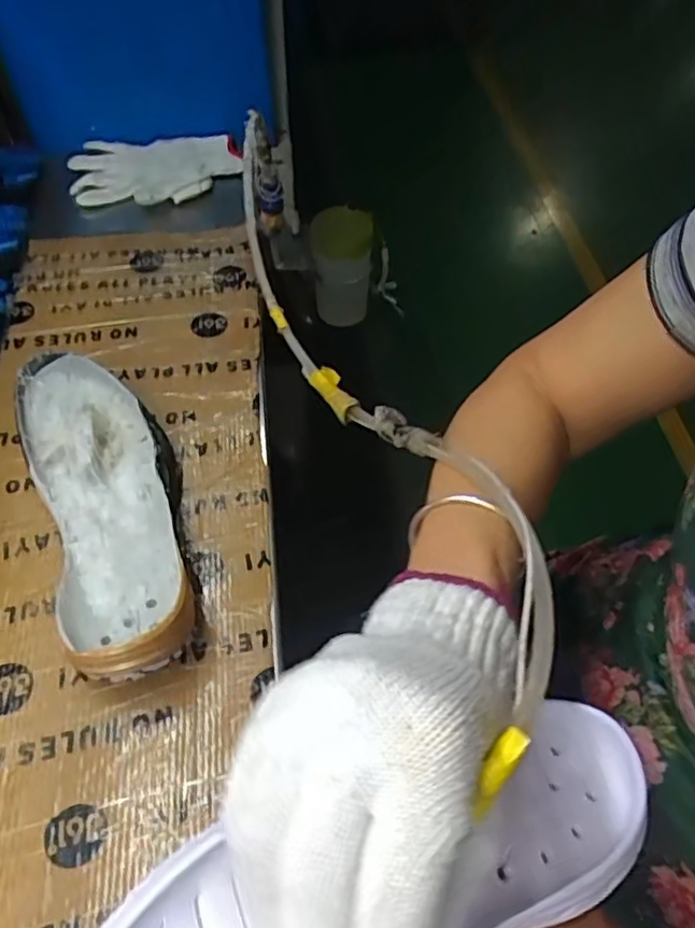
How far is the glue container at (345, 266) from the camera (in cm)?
81.9
